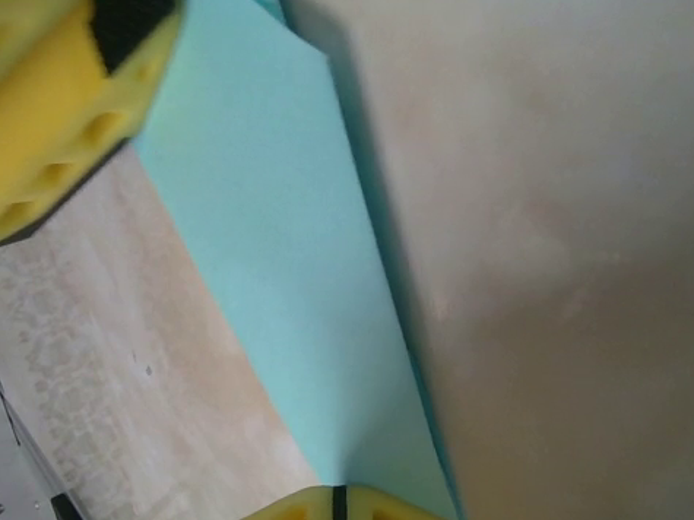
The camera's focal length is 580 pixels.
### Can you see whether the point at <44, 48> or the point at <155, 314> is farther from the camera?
point at <155, 314>

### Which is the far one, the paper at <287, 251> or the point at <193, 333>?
point at <193, 333>

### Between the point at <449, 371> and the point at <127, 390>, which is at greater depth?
point at <127, 390>

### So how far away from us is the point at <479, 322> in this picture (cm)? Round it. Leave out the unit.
6

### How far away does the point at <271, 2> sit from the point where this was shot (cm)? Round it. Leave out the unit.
7

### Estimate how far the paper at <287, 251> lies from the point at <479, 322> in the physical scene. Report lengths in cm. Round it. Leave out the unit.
3

